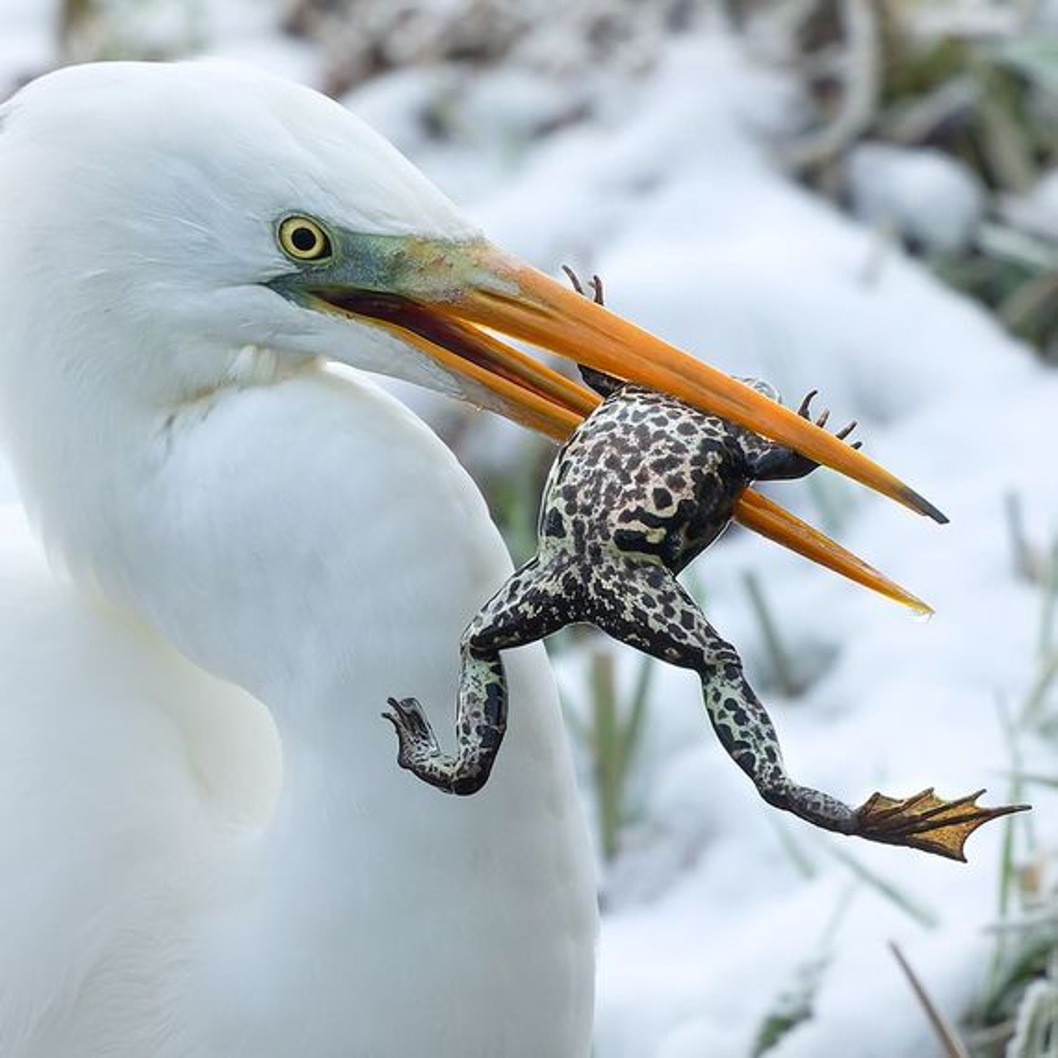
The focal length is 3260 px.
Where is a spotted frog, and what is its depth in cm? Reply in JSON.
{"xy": [641, 602], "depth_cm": 70.1}
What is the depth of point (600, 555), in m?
0.704
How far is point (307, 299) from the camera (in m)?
0.759
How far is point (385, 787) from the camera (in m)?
0.786
